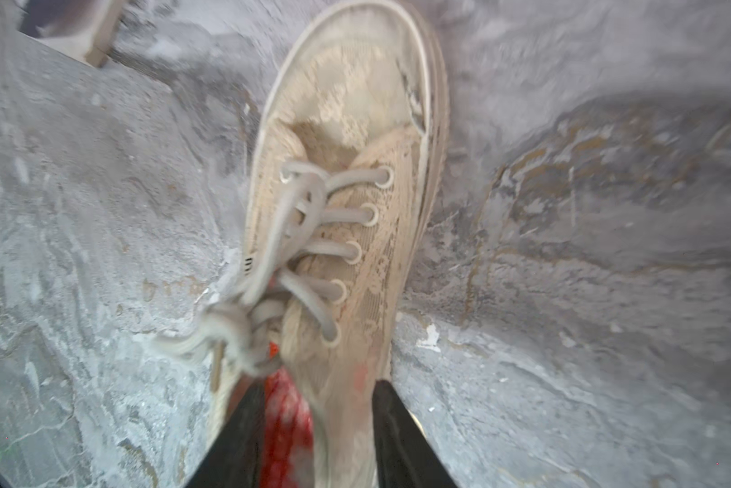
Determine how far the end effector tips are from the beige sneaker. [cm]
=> 10.6 centimetres.
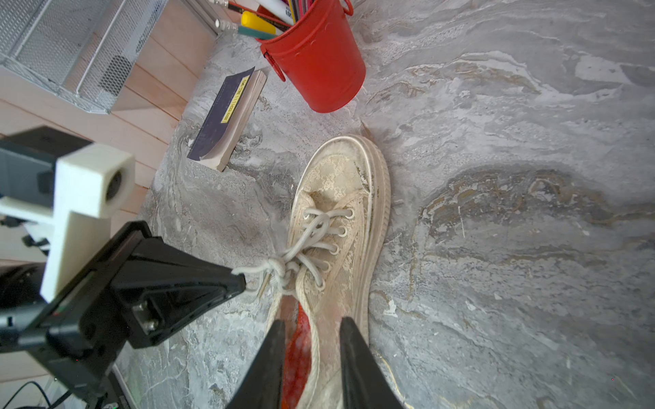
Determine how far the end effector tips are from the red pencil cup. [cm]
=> 24.9 centimetres.
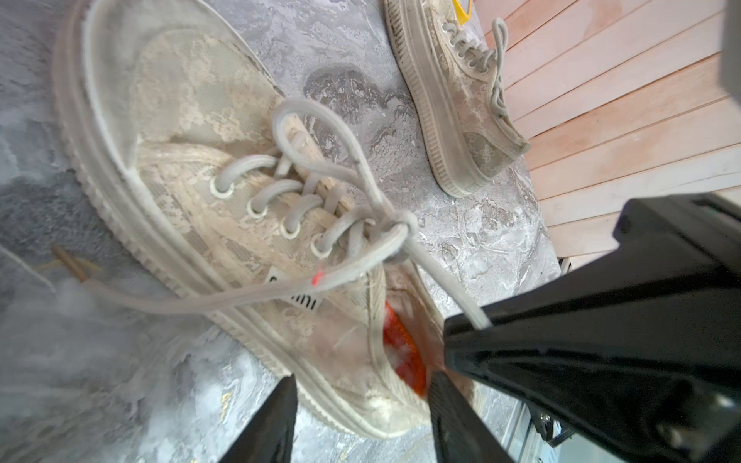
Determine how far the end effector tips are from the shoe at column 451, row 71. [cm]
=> 27.3 centimetres.
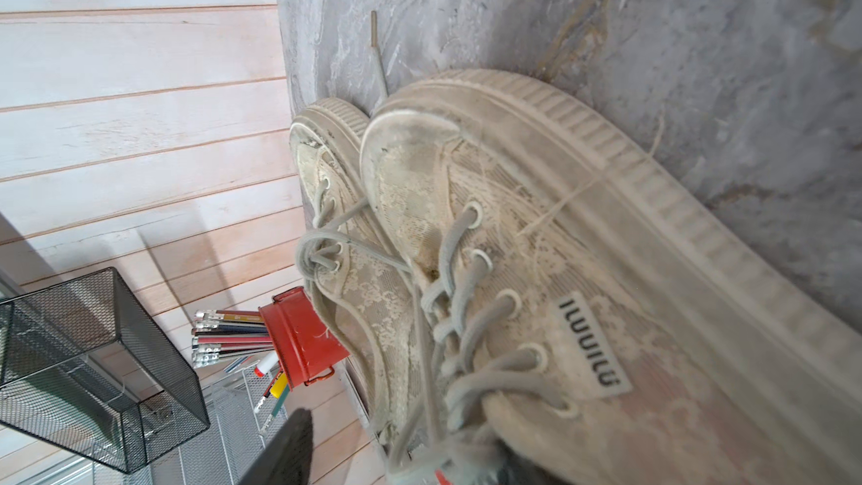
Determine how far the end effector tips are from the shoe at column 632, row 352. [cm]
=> 6.3 centimetres.
